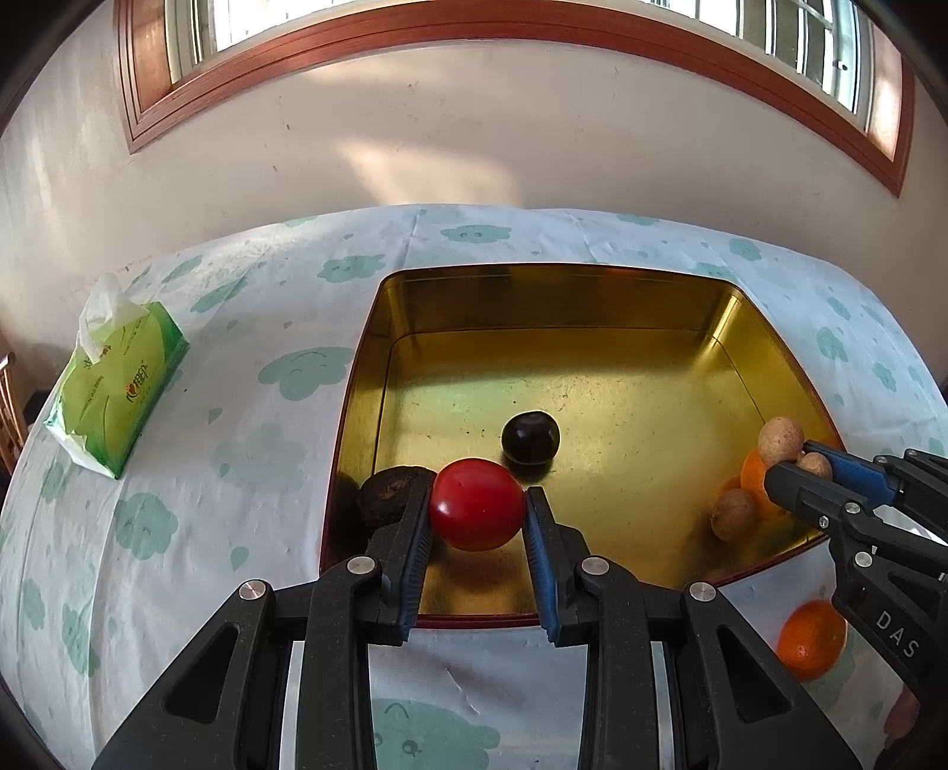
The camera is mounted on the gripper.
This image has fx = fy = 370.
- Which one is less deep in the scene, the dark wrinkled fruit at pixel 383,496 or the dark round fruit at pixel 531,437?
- The dark wrinkled fruit.
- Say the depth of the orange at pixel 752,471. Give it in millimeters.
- 139 millimeters.
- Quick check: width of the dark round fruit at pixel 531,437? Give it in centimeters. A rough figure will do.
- 3 centimeters.
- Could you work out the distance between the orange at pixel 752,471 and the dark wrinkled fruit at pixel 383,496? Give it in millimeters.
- 171 millimeters.
